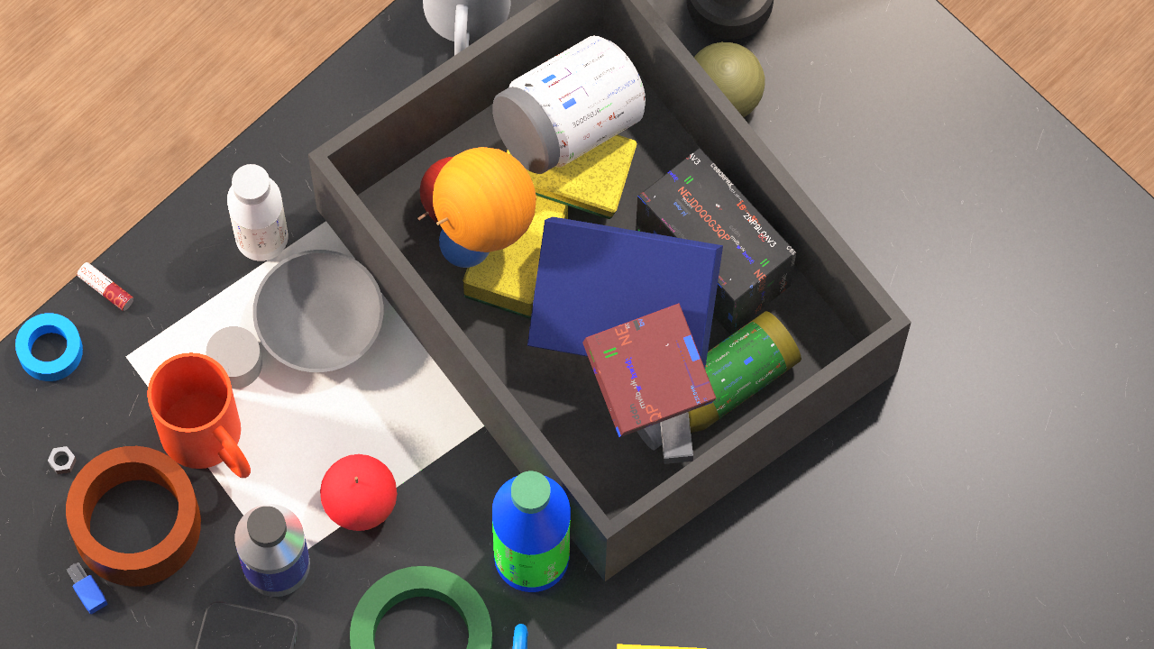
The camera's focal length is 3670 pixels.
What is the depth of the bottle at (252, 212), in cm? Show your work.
True span ≈ 4.2 cm
Opposite edges: (231, 217), (282, 207)
Span in pixels = √((282 - 231)² + (217 - 207)²) = 52 px
Distance from the camera = focal length · true span / span in pixels = 3670 · 4.2 / 52 = 296.4 cm
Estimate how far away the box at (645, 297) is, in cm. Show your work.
True span ≈ 14.5 cm
Opposite edges: (536, 281), (713, 307)
Span in pixels = √((713 - 536)² + (307 - 281)²) = 179 px
Distance from the camera = focal length · true span / span in pixels = 3670 · 14.5 / 179 = 297.3 cm
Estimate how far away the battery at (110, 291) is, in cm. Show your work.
True span ≈ 5.3 cm
Opposite edges: (80, 267), (129, 305)
Span in pixels = √((129 - 80)² + (305 - 267)²) = 62 px
Distance from the camera = focal length · true span / span in pixels = 3670 · 5.3 / 62 = 313.7 cm
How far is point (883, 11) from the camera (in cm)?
311.9
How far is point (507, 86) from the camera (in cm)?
307.3
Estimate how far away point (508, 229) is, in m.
2.901
